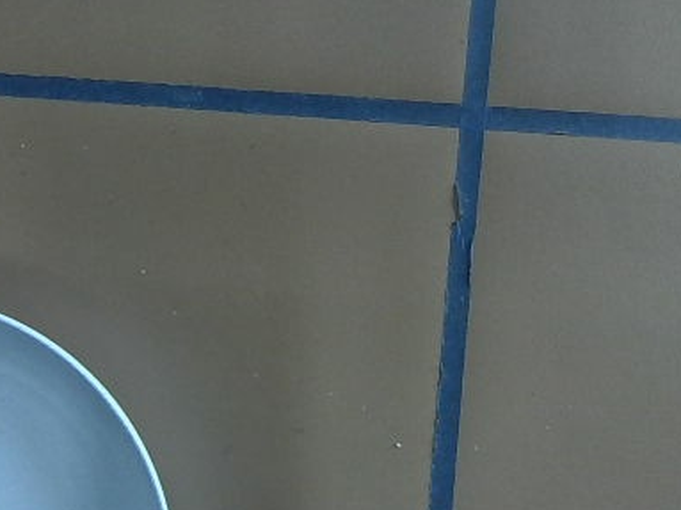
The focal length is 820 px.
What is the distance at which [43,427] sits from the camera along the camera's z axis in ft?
1.17

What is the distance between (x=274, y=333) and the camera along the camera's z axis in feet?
1.16

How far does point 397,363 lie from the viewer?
0.35m

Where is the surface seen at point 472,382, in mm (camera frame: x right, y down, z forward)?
(56, 54, 353)

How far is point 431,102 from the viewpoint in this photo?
1.136ft

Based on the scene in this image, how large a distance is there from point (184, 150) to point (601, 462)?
0.22 meters

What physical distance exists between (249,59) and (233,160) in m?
0.04

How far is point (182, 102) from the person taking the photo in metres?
0.35

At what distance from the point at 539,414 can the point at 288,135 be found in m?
0.16

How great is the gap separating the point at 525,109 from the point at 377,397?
0.14 meters

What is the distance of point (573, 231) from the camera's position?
1.141 ft

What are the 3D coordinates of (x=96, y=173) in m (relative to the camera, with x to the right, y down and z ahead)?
(-0.106, -0.035, 0.353)

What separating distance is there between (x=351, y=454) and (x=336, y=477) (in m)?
0.01

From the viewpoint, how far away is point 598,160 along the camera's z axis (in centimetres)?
34.6

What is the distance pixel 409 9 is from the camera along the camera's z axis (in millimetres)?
344

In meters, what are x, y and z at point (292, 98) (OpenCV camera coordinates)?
(-0.021, -0.067, 0.348)

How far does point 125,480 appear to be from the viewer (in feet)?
1.14

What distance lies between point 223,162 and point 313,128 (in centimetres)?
4.2
